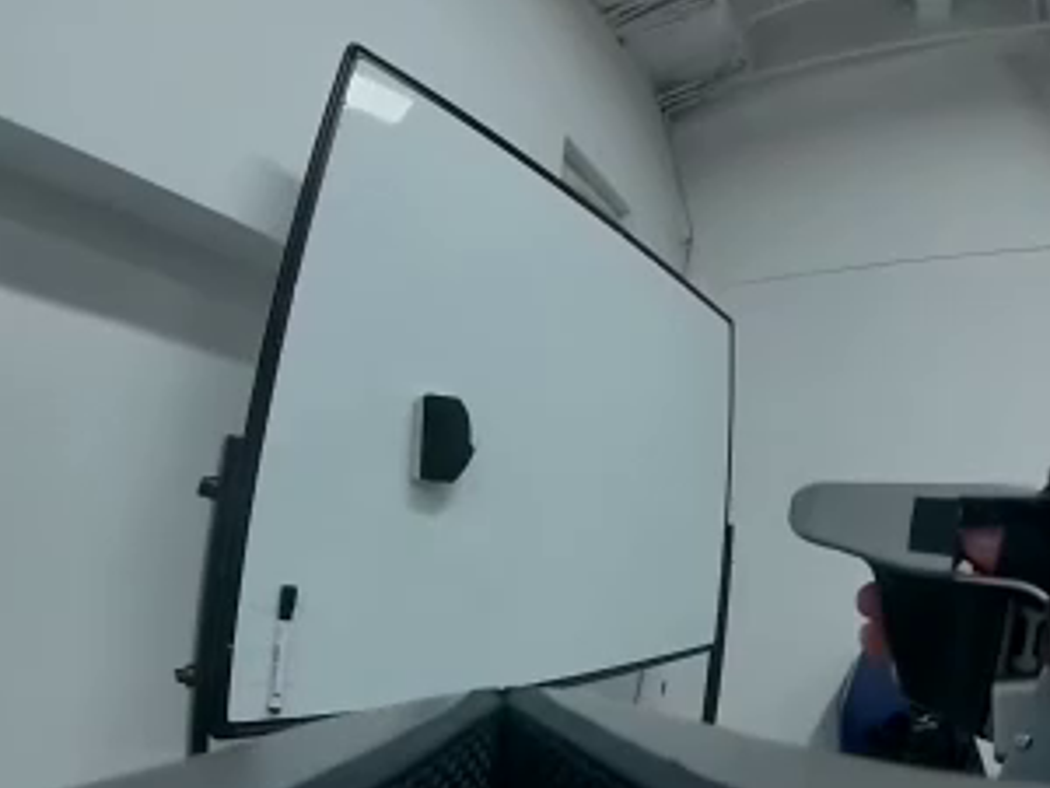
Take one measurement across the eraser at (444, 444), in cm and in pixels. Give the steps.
Physical span ~ 11.7 cm
Endpoints: (444, 394), (444, 485)
Apparent span = 485 - 394 = 91 px
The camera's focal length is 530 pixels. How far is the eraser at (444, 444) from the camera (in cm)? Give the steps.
Depth = focal length * physical span / apparent span = 530 * 11.7 / 91 = 68.1 cm
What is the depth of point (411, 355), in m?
0.682
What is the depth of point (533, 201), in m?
0.863
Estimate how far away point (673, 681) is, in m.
1.750
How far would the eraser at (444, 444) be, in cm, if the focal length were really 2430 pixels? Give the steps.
Depth = focal length * physical span / apparent span = 2430 * 11.7 / 91 = 312.4 cm
